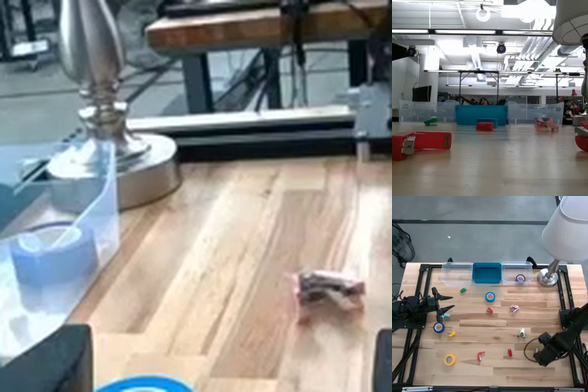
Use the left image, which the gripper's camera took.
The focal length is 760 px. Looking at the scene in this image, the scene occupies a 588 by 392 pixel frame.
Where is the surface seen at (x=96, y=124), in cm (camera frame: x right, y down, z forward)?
(-9.6, -6.8, 73.1)

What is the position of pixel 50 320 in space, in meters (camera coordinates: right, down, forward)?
(-0.103, 0.088, 0.523)

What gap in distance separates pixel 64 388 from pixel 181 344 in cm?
39.1

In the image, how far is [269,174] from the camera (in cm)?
75.4

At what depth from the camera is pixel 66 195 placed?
0.68 meters

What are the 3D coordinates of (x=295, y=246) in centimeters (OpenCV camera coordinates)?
(7.5, 3.9, 58.3)

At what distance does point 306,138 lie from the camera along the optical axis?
2.601ft

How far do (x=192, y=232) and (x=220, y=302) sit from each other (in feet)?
0.44

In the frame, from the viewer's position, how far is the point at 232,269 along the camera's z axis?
561mm

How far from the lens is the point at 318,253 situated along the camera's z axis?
1.868 ft

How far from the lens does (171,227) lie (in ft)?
2.14

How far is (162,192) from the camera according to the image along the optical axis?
72.2cm

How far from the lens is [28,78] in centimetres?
542.9

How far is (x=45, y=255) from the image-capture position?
50.6 centimetres
